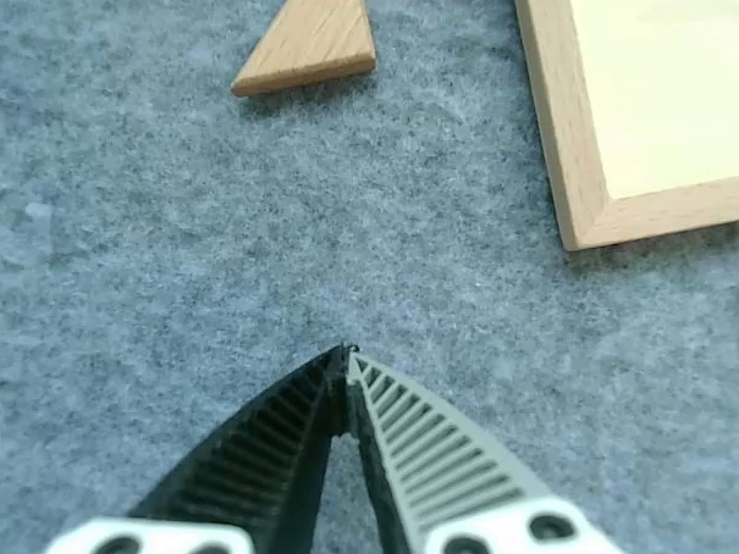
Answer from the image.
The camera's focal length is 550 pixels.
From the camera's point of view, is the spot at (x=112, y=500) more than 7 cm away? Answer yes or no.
Yes.
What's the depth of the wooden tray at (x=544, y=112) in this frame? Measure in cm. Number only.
13
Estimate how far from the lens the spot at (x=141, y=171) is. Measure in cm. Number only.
14
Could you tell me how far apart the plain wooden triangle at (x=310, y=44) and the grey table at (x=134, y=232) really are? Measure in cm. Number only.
6
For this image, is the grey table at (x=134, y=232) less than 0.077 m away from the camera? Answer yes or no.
No.
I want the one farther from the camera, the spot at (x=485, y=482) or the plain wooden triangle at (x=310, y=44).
plain wooden triangle at (x=310, y=44)
